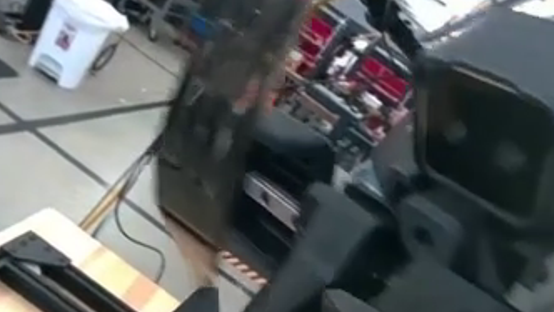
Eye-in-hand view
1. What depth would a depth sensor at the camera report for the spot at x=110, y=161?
311 centimetres
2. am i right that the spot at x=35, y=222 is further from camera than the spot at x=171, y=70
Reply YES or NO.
NO
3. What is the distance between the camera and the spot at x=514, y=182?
15 centimetres
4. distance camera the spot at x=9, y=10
413 centimetres
